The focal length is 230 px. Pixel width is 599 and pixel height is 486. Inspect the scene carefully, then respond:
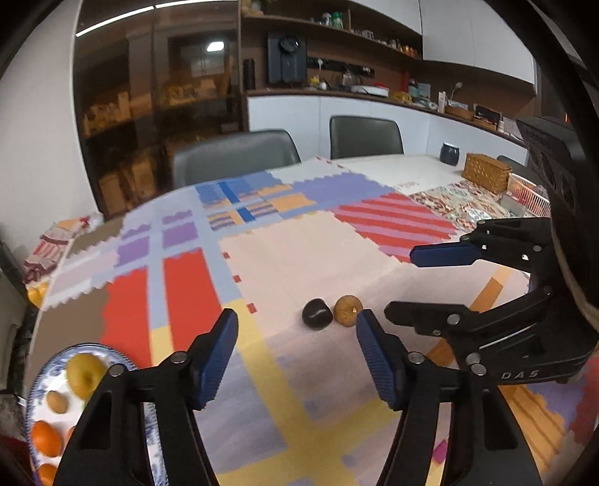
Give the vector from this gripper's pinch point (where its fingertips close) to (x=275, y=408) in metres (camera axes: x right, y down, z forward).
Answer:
(-0.016, 0.081, 0.014)

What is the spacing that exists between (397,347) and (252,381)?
130mm

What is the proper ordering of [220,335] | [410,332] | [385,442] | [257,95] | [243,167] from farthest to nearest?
[257,95]
[243,167]
[410,332]
[385,442]
[220,335]

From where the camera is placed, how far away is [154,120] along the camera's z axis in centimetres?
76.7

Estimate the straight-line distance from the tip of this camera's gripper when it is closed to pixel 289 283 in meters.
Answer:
0.12

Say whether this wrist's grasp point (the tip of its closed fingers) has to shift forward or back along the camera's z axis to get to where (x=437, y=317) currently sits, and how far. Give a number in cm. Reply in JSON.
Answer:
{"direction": "back", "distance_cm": 3.0}

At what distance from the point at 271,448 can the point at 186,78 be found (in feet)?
4.67

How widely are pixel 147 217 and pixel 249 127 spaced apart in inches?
29.27

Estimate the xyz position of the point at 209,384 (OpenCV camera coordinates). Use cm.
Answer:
(-3.2, 4.8, 7.0)

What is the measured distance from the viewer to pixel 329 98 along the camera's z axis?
1008 millimetres

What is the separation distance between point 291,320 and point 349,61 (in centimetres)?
193.1

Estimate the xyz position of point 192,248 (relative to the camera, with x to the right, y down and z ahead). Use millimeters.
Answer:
(-150, -8, 308)

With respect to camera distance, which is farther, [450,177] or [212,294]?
[450,177]

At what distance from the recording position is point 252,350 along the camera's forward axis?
0.613ft

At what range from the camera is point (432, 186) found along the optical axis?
516 mm

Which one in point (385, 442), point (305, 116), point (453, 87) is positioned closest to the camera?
point (385, 442)

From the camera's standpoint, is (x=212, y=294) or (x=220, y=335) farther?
(x=212, y=294)

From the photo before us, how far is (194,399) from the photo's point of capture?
0.06 meters

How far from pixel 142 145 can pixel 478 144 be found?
85.25 inches

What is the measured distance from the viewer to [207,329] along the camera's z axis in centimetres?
20.2

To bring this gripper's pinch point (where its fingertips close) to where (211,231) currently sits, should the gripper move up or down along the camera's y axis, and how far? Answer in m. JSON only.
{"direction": "up", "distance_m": 0.071}

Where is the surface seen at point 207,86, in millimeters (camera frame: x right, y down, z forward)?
(-454, -854, 875)

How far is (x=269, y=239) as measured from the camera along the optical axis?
0.32 meters

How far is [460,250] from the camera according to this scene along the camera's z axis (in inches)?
5.21

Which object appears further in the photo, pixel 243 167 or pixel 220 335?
pixel 243 167

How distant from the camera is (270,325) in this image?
0.683ft

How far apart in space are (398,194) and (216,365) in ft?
1.56
